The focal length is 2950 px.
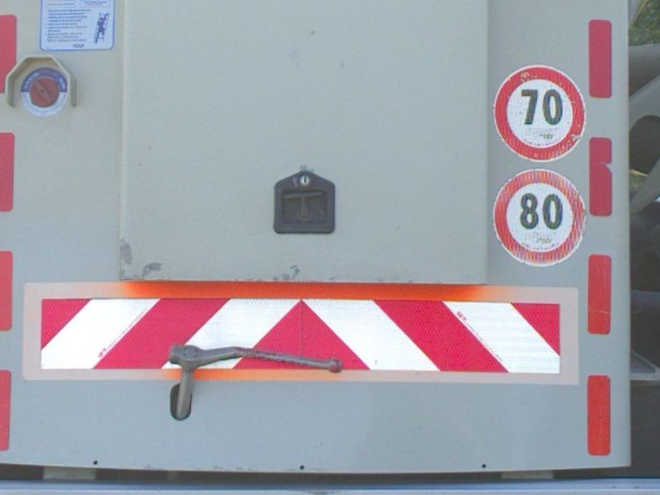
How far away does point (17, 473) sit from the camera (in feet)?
19.2

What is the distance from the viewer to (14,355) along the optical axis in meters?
5.96

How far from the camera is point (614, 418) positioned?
19.5ft

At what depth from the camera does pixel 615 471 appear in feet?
19.4

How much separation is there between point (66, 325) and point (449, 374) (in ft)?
2.54

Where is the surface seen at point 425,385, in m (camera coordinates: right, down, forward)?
(0.19, 0.27, 5.85)

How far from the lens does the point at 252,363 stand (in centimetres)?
585

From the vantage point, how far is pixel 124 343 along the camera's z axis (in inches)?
231

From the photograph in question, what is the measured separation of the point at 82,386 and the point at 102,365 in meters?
0.06

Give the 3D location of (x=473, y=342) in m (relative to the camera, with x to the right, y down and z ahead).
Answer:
(0.29, 0.19, 5.90)

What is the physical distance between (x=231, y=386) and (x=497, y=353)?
53 cm

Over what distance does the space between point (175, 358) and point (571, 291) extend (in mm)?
810

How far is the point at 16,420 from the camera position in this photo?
19.3ft

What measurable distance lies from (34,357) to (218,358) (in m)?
0.43

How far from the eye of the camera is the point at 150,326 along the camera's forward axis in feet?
19.3

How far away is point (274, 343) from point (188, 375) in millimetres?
188

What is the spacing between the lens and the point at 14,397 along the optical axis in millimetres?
5935

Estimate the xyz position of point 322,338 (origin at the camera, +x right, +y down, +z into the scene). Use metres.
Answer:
(-0.02, 0.18, 5.88)
